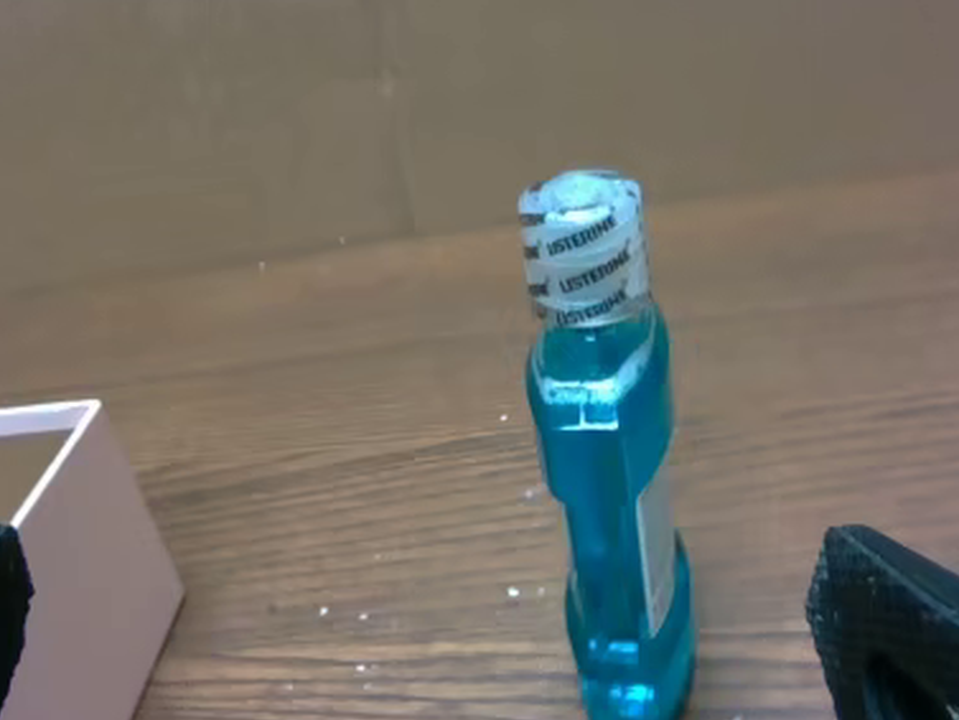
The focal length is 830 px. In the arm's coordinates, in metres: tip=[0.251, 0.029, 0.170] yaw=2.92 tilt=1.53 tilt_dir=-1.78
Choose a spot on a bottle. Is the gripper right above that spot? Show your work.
Bottle: at (599, 360)
Spot straight below the gripper: below the image
Offset right in the image ≈ 0.038 m
Offset up in the image ≈ 0.107 m
Image right, in the arm's axes = (cos(yaw), sin(yaw)) = (cos(2.92), sin(2.92)) = (-0.976, 0.220)
Image up, in the arm's axes = (-sin(yaw), cos(yaw)) = (-0.220, -0.976)
Move = offset right * image right + offset up * image up = 0.038 * (-0.976, 0.220) + 0.107 * (-0.220, -0.976) = (-0.061, -0.096) m
Goal = tip + move = (0.251, 0.029) + (-0.061, -0.096) = (0.190, -0.067) m
Length of the move = sqrt((-0.061)^2 + (-0.096)^2) = 0.114 m
Lined up (within 0.02 m)? 0.114 >= 0.02, so no
